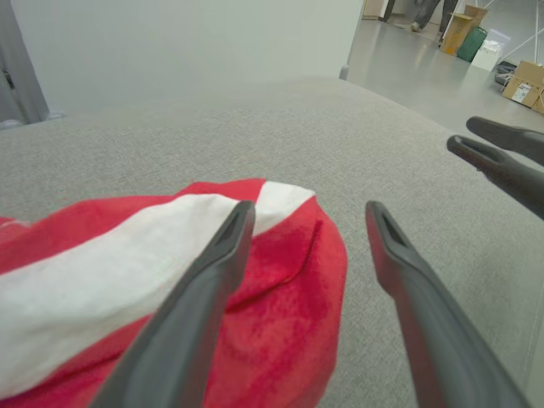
Point (535,358) lies at roughly 185mm from the camera.
Measured from the camera, the closer of point (464,15) and point (436,216) is point (436,216).
Point (498,92) and point (493,42) differ in depth, and the closer of them is point (498,92).
